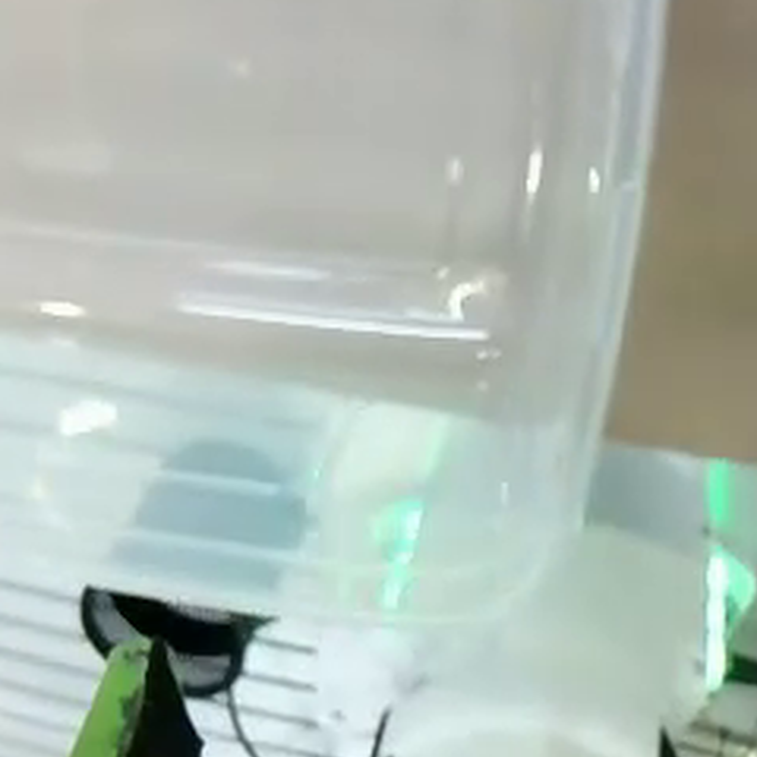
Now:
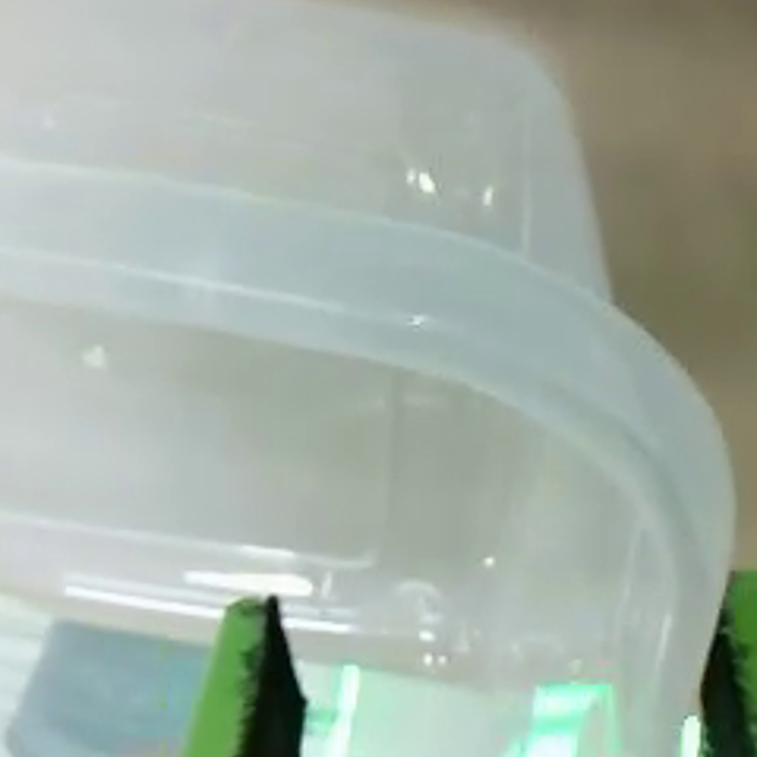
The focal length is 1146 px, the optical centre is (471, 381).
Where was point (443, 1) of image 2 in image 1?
out of view
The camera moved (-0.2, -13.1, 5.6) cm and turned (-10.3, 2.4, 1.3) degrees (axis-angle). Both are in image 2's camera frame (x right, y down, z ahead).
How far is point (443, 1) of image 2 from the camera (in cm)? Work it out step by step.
Match in image 1: out of view, so can't triangulate
Estimated depth ≈ 16.8 cm
